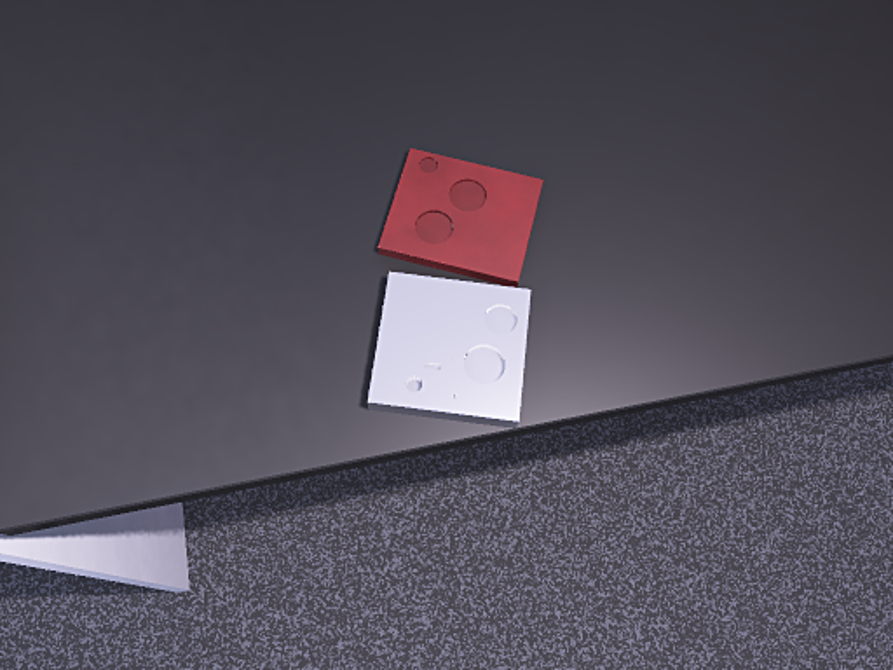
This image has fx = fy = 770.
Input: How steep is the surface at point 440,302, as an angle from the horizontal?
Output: ~0 deg.
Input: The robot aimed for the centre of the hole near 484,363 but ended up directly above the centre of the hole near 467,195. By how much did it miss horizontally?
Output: ~19.8 cm.
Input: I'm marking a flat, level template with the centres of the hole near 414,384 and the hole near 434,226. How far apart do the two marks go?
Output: ~18.0 cm.
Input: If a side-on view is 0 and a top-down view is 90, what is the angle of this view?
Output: ~69 deg.
